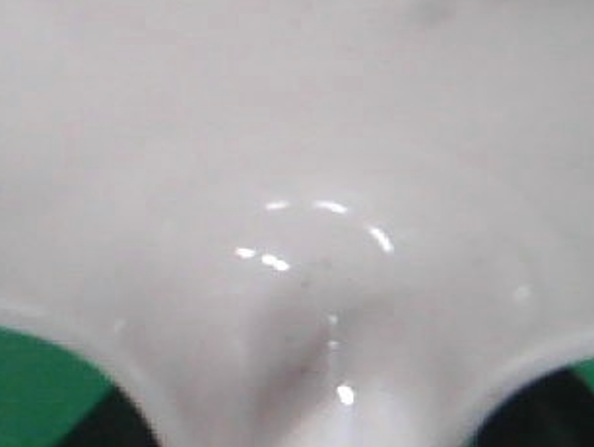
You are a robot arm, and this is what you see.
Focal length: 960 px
Of the spot at x=428, y=156 and the spot at x=470, y=376, which is a longer way from the camera?
the spot at x=428, y=156
Q: distance between the spot at x=428, y=156 and the spot at x=18, y=59?
1.9 inches
Could you estimate how far the spot at x=319, y=255 is from the camera?
4.2 inches
Depth estimate for the spot at x=499, y=171, please.
4.2 inches
Give me the direct distance from the spot at x=499, y=171 to the spot at x=319, y=255.
0.9 inches
How far does the camera sit from the spot at x=263, y=405?
3.7 inches
